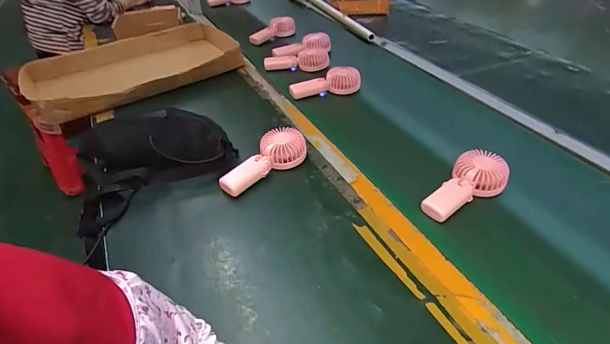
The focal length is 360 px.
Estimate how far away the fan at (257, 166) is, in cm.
66.9
